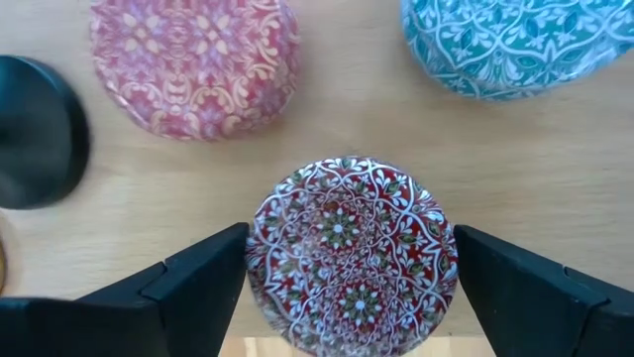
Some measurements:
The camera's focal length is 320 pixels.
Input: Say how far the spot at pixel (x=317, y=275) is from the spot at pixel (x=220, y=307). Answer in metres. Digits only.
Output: 0.028
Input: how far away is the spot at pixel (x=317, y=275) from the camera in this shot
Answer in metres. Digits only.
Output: 0.093
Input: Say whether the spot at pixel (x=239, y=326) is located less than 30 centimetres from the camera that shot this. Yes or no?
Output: yes
